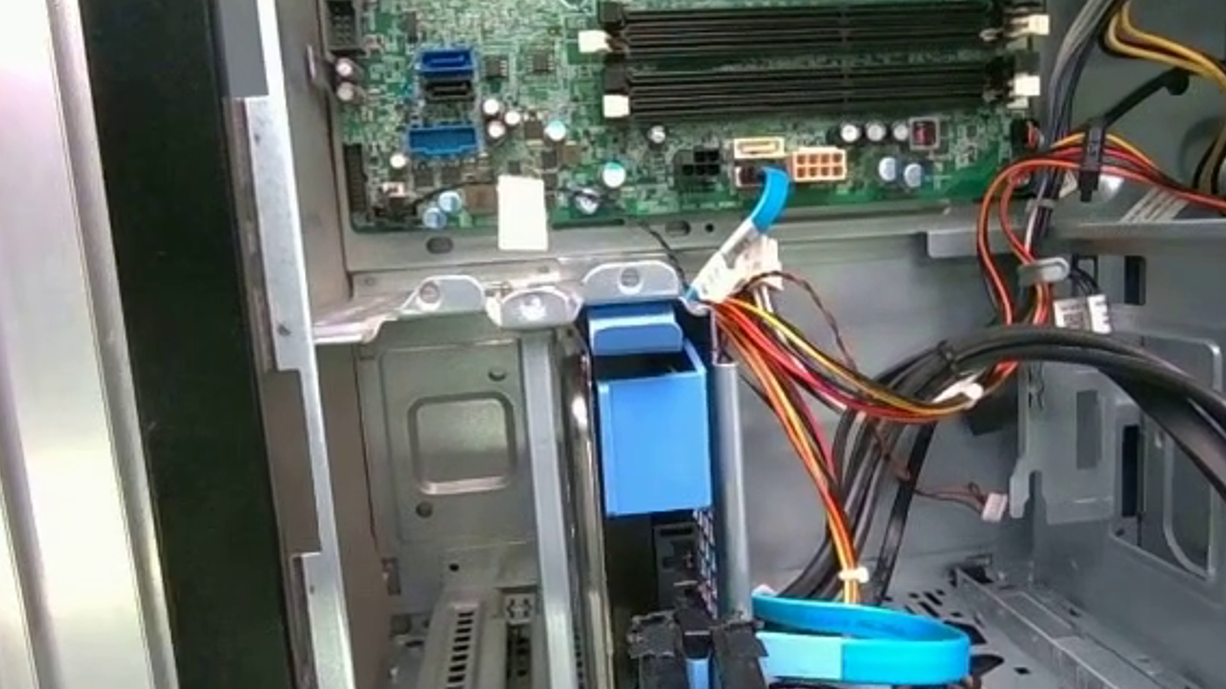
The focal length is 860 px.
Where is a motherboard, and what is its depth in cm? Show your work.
Location: (637, 14)
Endpoints: (324, 25), (1034, 7)
Apparent span = √((1034 − 324)² + (25 − 7)²) = 710 px
Actual span ≈ 24.1 cm
Distance from the camera = focal length × actual span ÷ apparent span = 860 × 24.1 ÷ 710 = 29.2 cm
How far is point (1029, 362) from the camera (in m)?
0.28
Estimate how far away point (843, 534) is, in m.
0.26
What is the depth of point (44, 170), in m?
0.29
